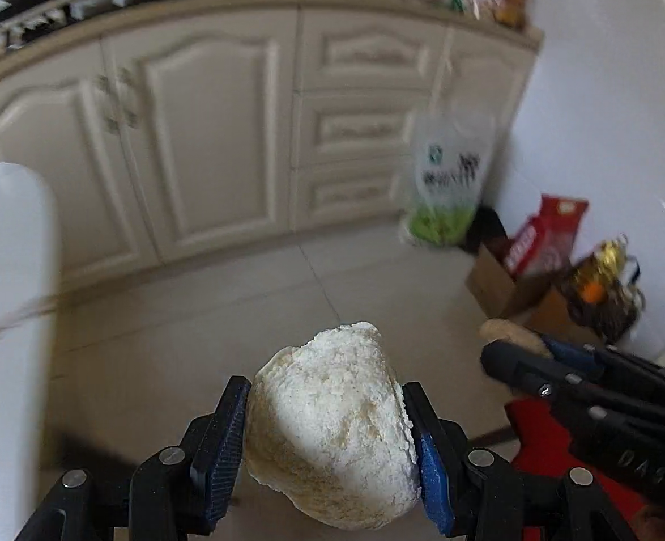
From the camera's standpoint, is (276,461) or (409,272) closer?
(276,461)

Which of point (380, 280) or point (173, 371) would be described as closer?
point (173, 371)

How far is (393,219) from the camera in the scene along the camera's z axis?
1.244 m

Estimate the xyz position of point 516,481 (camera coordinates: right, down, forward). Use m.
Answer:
(0.040, 0.045, 0.061)

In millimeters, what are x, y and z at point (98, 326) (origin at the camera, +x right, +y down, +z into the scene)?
(-715, 164, 925)

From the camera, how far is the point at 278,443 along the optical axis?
95mm

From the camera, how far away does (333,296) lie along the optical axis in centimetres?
109.1

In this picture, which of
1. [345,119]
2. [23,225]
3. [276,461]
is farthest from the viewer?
[345,119]

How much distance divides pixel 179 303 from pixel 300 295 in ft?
1.222

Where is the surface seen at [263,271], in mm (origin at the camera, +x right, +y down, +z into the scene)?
(-218, 4, 1121)

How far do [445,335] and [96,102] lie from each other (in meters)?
1.074

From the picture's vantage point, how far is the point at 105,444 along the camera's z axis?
710 millimetres

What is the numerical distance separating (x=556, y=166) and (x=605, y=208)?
221mm

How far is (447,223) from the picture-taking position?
3.844 feet

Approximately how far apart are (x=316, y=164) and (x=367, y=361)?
2.663 ft

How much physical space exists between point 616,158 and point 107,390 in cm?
160.5

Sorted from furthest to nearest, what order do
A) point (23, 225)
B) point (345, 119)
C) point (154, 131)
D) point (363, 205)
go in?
point (363, 205) > point (345, 119) > point (154, 131) > point (23, 225)

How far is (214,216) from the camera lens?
863 millimetres

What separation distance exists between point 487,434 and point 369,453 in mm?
946

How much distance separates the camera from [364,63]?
0.694 meters

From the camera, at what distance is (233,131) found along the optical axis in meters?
0.710

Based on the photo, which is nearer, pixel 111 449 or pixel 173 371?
pixel 111 449

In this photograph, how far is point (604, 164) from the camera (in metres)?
0.833
